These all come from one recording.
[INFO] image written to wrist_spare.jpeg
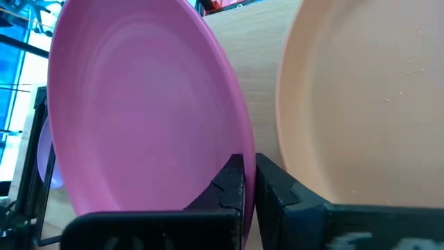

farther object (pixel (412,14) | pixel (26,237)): pixel (26,237)
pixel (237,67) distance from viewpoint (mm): 159
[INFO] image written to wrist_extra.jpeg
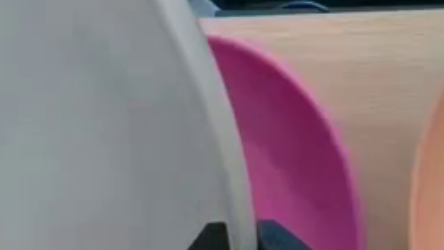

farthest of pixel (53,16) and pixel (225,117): pixel (53,16)
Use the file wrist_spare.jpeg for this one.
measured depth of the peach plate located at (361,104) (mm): 112
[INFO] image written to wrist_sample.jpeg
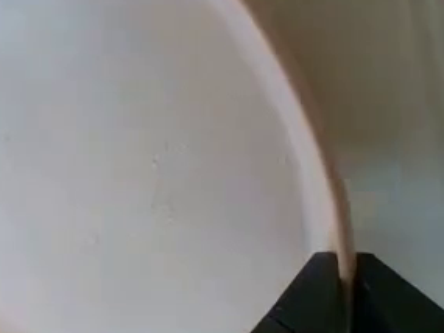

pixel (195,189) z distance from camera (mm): 132
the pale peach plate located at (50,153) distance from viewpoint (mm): 149
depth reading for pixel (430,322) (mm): 68
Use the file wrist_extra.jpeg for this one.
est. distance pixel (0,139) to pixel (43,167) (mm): 17
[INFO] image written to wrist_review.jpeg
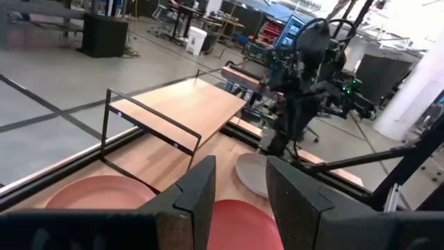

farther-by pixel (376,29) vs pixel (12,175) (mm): 3153
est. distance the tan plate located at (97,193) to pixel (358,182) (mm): 837
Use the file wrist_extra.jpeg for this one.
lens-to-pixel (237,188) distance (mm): 90
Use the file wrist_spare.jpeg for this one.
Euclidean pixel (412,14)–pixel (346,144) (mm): 68
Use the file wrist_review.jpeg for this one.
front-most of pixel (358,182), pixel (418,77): pixel (358,182)
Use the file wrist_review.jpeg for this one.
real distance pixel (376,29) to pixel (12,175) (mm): 5848
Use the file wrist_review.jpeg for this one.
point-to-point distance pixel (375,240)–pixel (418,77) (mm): 5711
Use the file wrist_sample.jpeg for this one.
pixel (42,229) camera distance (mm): 158
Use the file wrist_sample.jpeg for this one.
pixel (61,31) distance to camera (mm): 137
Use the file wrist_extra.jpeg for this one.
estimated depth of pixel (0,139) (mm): 153
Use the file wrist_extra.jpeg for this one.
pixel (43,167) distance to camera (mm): 148
